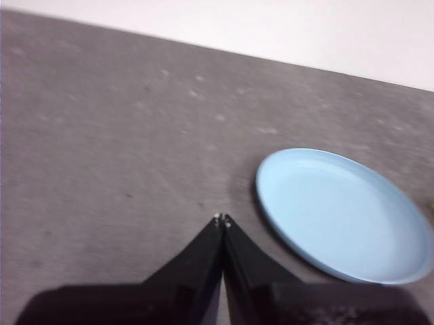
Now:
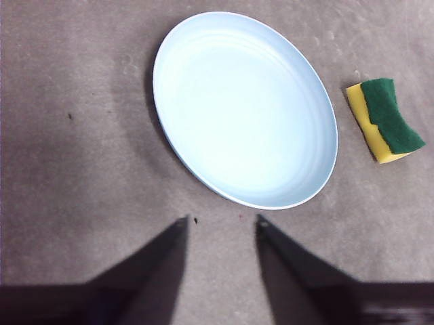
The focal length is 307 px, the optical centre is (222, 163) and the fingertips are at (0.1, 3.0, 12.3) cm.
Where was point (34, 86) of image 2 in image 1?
[180, 186]
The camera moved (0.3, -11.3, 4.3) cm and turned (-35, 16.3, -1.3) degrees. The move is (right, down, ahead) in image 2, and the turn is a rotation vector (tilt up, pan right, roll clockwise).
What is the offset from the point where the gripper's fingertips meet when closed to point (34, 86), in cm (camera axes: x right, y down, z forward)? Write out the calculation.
Match in image 1: (180, 186)
Lens distortion: small
With the camera's turn undone = (180, 186) rotated by (35, -16.3, 1.3) degrees = (67, -32)
Disparity in y = -32 - 86 = -118 px
Pixels from centre = -32 - 163 = -195 px
Depth = (focal length * move down - pixels from centre * move ahead) / disparity = (307 * (-11.3) - (-195) * 4.3) / (-118) = (-3469.1 - (-838.5)) / (-118) = -2630.6 / (-118) = 22.3 cm
Right of the camera ≈ -13.5 cm
Down from the camera ≈ -5.5 cm
From the fingertips = (right, down, depth) - fingertips = (-13.5, -5.5, 22.3) - (0.1, 3.0, 12.3) = (-13.6, -8.5, 10.0) cm
Would closing now pinch that exact spot? no
